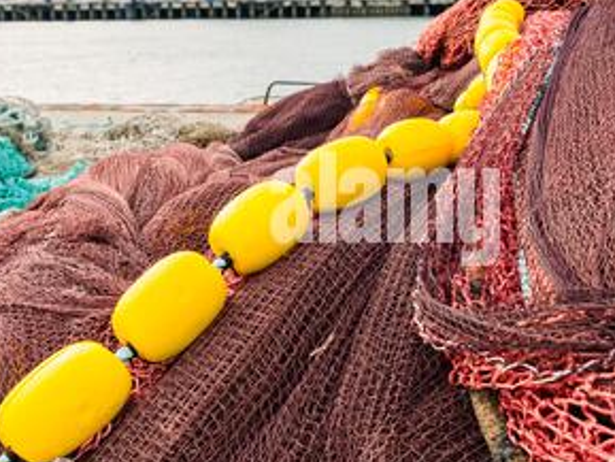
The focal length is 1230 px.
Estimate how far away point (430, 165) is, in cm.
173.0
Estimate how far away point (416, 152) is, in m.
1.73
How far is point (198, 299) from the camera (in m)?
1.69
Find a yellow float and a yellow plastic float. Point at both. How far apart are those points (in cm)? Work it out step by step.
Yellow float: at (169, 305), depth ≈ 168.3 cm
Yellow plastic float: at (62, 403), depth ≈ 167.1 cm
Gap across the image ≈ 19.5 cm
Depth gap = 168.3 - 167.1 = 1.2 cm
Total distance = √(gap across the image² + depth gap²) = √(19.5² + 1.2²) = 19.5 cm
